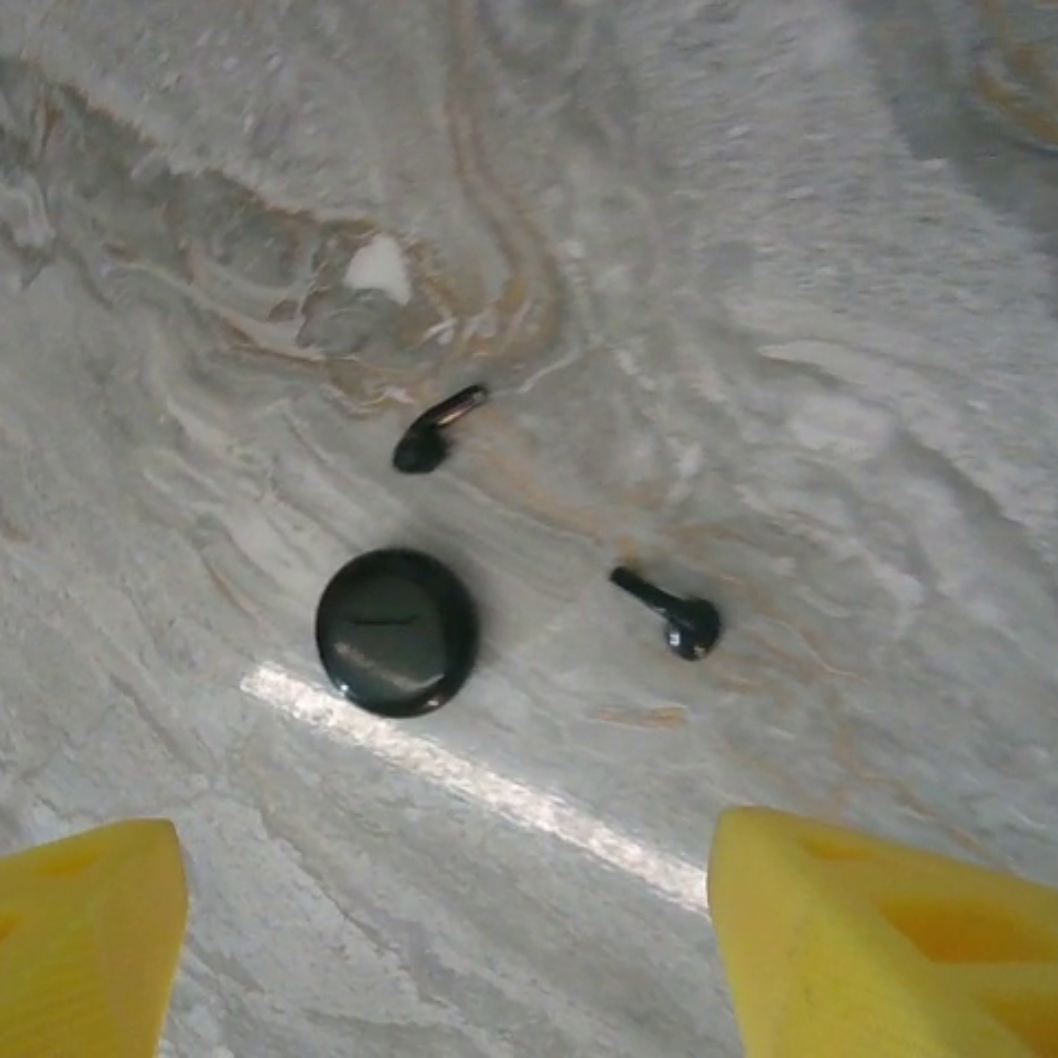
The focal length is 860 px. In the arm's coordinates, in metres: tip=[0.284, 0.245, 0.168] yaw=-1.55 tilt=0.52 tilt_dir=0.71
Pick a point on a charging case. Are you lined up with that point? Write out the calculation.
Charging case: at (395, 631)
Where the gripper would land: (636, 629)
Gap right in the image: about -0.063 m
Gap up in the image: about 0.000 m
Image right, in the arm's axes = (cos(yaw), sin(yaw)) = (cos(-1.55), sin(-1.55)) = (0.021, -1.000)
Image up, in the arm's axes = (-sin(yaw), cos(yaw)) = (1.000, 0.021)
Move = gap right * image right + gap up * image up = -0.063 * (0.021, -1.000) + 0.000 * (1.000, 0.021) = (-0.001, 0.063) m
Target = tip + move = (0.284, 0.245) + (-0.001, 0.063) = (0.283, 0.308) m
Length of the move = sqrt((-0.001)^2 + 0.063^2) = 0.063 m
Lined up (within 0.02 m)? 0.063 >= 0.02, so no
